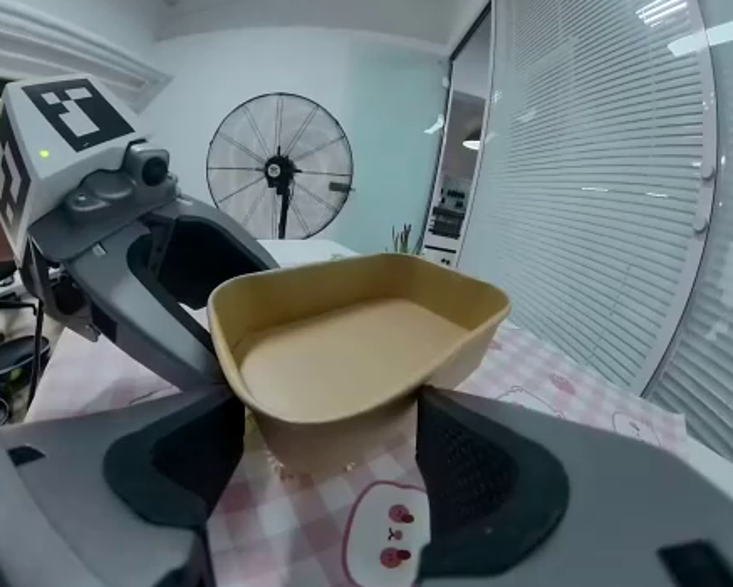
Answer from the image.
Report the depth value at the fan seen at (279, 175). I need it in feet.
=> About 3.9 feet.
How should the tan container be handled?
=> Grip it gently by its sides so the thin walls don't bend, and keep it level.
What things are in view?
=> Tan container, gripper, fan, checked tablecloth, blinds, black-and-white markers
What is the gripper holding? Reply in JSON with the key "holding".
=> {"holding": "tan container"}
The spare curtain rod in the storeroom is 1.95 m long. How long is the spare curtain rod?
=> 1.95 m
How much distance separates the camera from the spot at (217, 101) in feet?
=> About 5.6 feet from the camera.
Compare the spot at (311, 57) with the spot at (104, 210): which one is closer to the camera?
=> It looks like the spot at (104, 210) is nearer.
